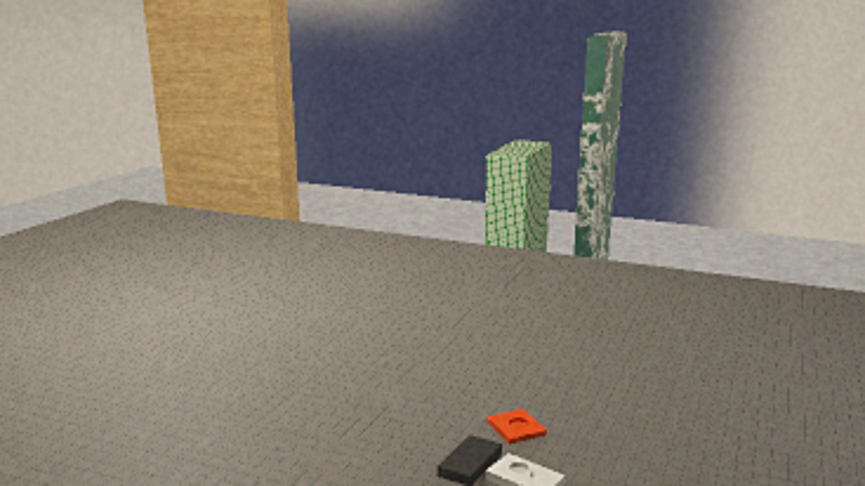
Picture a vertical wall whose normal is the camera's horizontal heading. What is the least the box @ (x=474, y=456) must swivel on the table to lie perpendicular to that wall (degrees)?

30

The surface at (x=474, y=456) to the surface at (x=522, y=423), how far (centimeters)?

12.3

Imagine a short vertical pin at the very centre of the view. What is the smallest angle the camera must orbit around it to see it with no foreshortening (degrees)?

17

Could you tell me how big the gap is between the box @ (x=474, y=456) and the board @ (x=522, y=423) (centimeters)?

2.6

